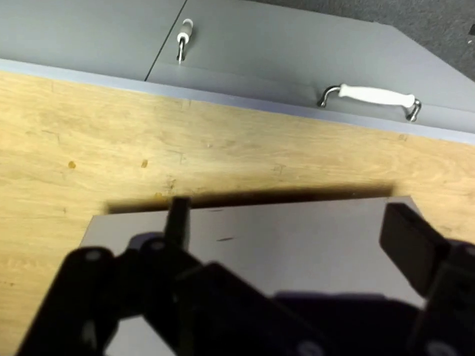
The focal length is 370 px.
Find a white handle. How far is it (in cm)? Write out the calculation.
Pixel: (373, 95)
Opposite edges: (339, 90), (414, 101)
Apparent size = sqrt((414 - 339)^2 + (101 - 90)^2) = 76 px
True size ≈ 11.0 cm
Distance = focal length * true size / apparent size = 370 * 11.0 / 76 = 53.6 cm
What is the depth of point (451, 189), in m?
0.48
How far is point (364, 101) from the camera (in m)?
0.54
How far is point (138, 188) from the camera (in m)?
0.51
